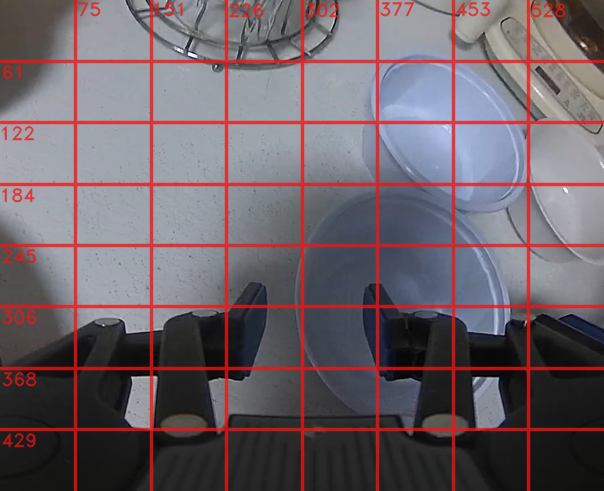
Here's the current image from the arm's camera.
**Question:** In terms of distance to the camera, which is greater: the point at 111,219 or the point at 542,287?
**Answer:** In terms of distance to the camera, between the point at 111,219 and the point at 542,287 the larger belongs to the point at 542,287.

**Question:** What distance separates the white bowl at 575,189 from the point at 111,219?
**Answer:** The white bowl at 575,189 and the point at 111,219 sit about 350 mm from each other.

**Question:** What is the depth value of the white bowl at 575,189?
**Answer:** The distance between the camera and the white bowl at 575,189 comes out to 325 mm.

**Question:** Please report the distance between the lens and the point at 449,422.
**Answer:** The camera is separated from the point at 449,422 by 64 mm.

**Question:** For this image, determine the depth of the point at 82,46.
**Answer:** The camera is separated from the point at 82,46 by 247 mm.

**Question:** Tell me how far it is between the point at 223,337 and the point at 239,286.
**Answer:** The straight-line distance between the point at 223,337 and the point at 239,286 is 130 mm.

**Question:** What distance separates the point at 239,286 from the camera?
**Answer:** The image puts the point at 239,286 at a depth of 233 mm.

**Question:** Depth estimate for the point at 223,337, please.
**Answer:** The distance between the camera and the point at 223,337 comes out to 103 mm.

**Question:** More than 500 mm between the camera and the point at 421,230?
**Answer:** No.

